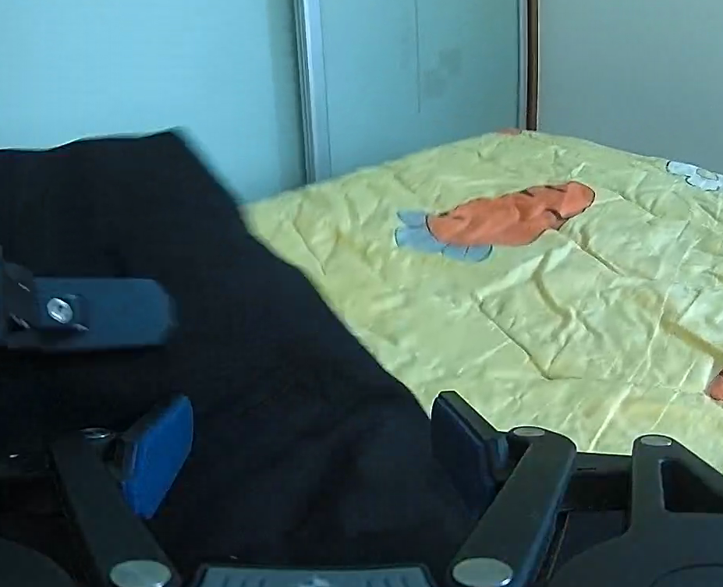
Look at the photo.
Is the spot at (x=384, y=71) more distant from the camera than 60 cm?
Yes.

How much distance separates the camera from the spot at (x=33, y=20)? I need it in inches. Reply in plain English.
From the lens, the spot at (x=33, y=20) is about 24.5 in away.

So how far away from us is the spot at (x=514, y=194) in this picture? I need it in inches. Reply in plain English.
In camera coordinates, the spot at (x=514, y=194) has a depth of 21.2 in.

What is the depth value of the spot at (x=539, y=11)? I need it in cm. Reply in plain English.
Measured from the camera, the spot at (x=539, y=11) is 139.9 cm away.

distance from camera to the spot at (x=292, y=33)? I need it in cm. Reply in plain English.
In this image, the depth of the spot at (x=292, y=33) is roughly 93.4 cm.

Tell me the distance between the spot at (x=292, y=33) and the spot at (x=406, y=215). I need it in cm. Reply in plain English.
The 3D distance between the spot at (x=292, y=33) and the spot at (x=406, y=215) comes to 60.6 cm.

